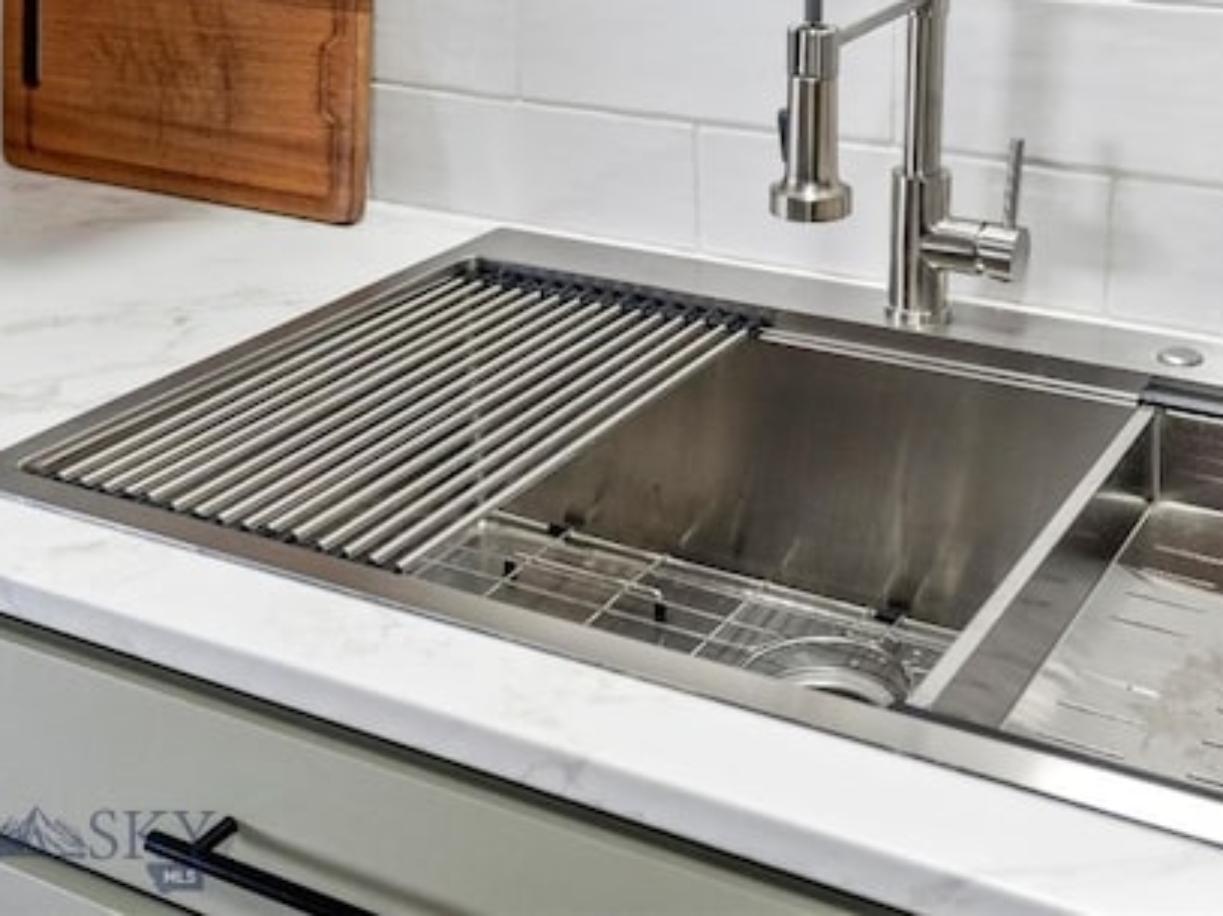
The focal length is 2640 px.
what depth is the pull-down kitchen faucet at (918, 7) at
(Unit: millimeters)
1607 mm
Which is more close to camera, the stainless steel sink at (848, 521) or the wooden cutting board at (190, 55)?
the stainless steel sink
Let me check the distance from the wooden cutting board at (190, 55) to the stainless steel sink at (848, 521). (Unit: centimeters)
65.2 cm
